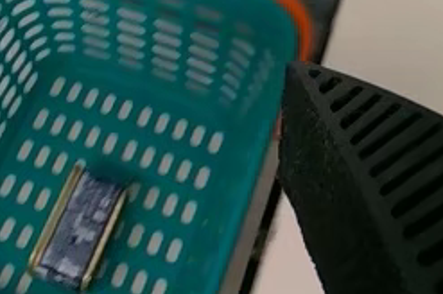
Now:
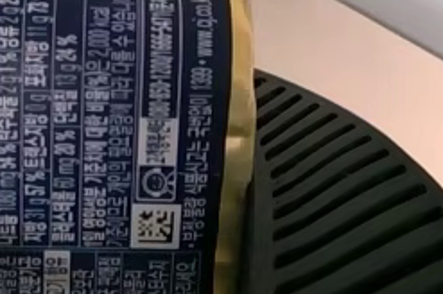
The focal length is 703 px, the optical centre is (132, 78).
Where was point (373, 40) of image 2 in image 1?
out of view
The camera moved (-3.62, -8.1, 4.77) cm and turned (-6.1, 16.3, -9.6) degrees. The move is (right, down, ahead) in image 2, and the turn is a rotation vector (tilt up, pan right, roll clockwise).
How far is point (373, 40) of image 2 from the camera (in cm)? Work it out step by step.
In image 1: out of view, so can't triangulate
Estimated depth ≈ 47.9 cm
